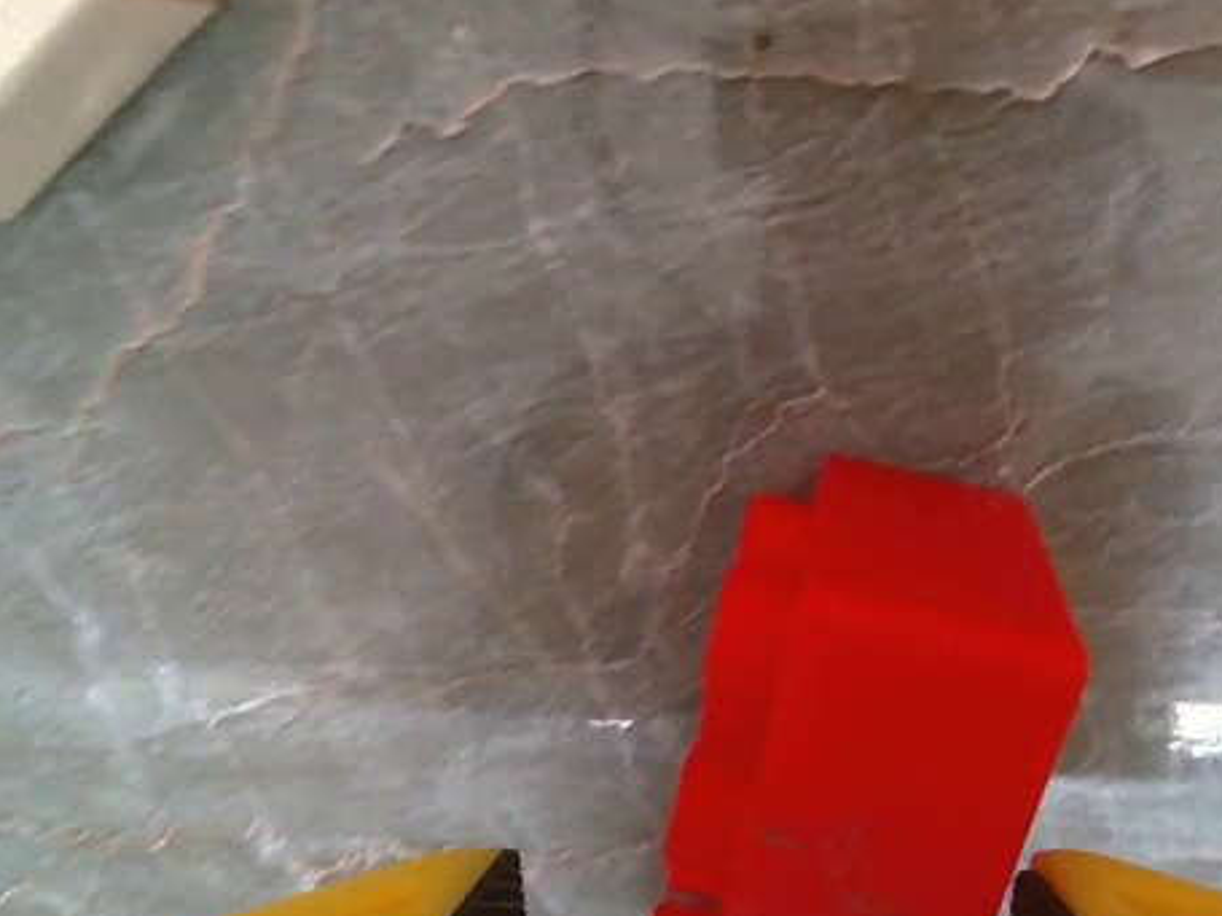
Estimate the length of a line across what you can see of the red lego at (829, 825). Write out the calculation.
True size ≈ 2.5 cm
Edges: (680, 792), (1013, 866)
Size in the image = √((1013 − 680)² + (866 − 792)²) = 341 px
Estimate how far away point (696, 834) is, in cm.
8.2
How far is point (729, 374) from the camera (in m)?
0.095
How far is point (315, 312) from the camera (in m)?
0.097
